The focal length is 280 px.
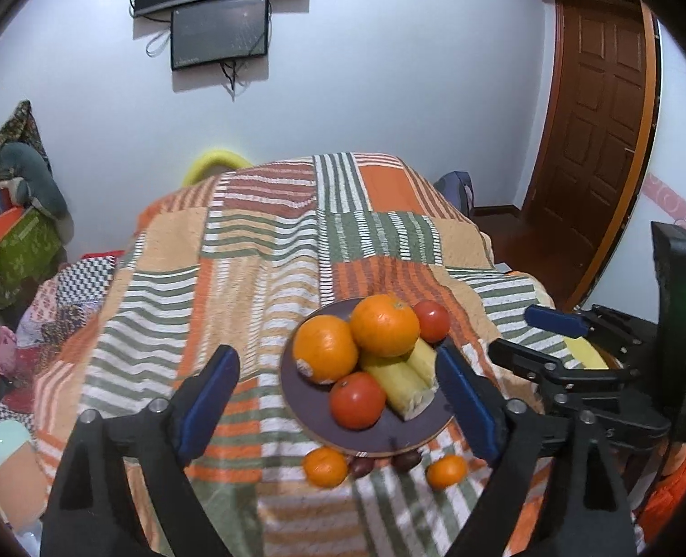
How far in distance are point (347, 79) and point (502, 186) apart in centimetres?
139.3

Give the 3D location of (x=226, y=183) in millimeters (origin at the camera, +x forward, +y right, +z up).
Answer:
(474, -221, 181)

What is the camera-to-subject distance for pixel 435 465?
0.183 m

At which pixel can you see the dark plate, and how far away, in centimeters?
[310,415], 23.1 centimeters

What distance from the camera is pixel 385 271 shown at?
0.400m

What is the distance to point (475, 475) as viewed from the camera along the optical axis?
181 mm

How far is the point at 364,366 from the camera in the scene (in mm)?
259

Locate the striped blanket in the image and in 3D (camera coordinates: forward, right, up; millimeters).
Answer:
[256,234], at (417, -135, 69)

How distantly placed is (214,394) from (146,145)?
128.2cm

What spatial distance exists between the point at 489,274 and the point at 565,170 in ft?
5.676

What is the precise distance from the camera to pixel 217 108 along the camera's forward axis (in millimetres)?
914

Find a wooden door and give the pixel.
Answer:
(596, 131)

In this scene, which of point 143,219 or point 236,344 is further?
point 143,219

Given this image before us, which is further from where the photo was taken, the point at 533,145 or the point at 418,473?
the point at 533,145

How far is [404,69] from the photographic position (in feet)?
3.398

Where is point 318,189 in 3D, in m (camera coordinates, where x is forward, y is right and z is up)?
(0.515, -0.047, 0.171)

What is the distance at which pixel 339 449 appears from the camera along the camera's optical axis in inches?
8.00

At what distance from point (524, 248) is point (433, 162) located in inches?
34.76

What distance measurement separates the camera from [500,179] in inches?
66.45

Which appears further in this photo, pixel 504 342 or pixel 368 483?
pixel 368 483
